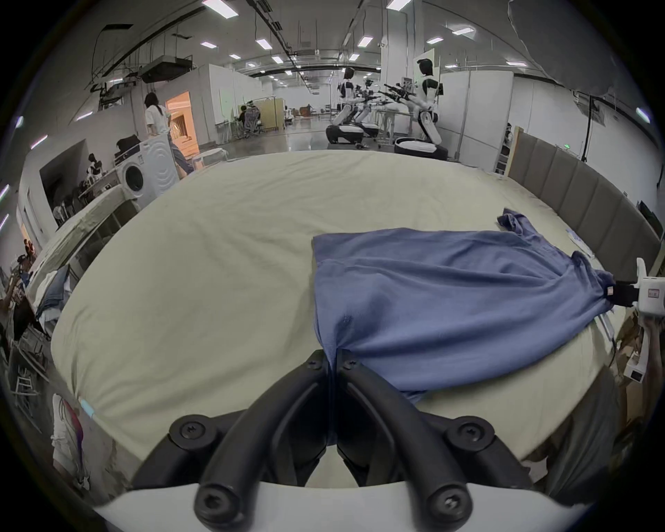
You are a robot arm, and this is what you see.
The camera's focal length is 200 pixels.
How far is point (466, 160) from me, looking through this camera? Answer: 251.4 centimeters
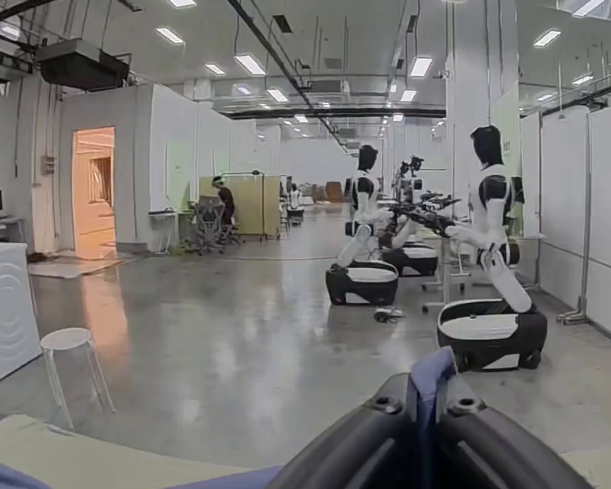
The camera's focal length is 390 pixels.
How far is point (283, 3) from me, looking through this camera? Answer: 704.1 centimeters
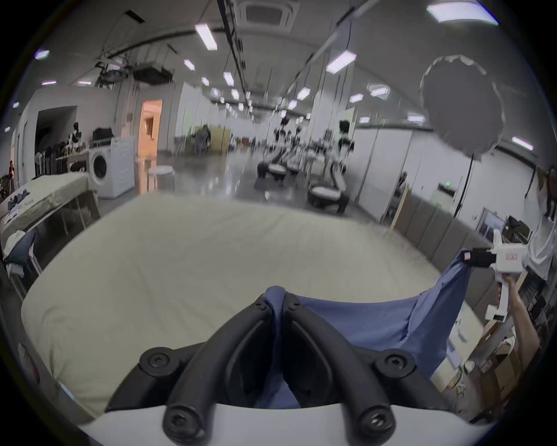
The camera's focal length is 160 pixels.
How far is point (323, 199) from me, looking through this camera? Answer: 261.7 centimeters
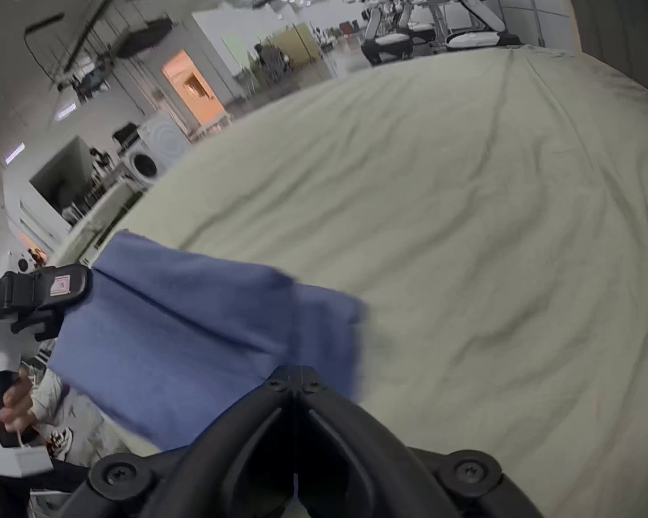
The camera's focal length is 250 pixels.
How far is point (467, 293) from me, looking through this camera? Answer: 15.4 centimeters
